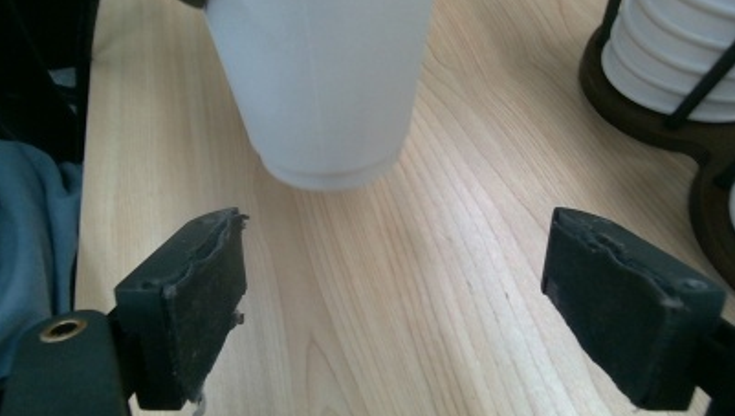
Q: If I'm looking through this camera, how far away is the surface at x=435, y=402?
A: Approximately 170mm
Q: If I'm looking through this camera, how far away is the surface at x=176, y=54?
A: Approximately 314mm
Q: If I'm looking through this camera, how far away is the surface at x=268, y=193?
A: Approximately 235mm
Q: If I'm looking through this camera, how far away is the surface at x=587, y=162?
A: Approximately 213mm
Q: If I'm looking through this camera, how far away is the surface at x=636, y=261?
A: Approximately 70mm
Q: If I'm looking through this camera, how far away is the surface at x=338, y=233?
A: Approximately 216mm
